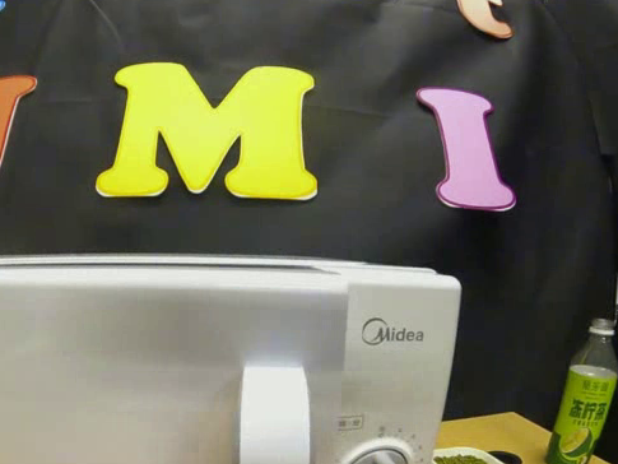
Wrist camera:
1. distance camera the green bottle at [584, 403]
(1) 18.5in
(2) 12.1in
(2) 12.1in
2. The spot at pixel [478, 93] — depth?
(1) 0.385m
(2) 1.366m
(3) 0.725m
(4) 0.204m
(3) 0.725m
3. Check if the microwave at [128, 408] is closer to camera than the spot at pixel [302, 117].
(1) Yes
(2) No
(1) Yes
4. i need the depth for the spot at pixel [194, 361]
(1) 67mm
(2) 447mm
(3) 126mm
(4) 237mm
(3) 126mm
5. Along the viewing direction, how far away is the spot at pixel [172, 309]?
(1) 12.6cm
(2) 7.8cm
(1) 12.6cm
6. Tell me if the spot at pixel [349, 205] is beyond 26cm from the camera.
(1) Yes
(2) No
(1) Yes
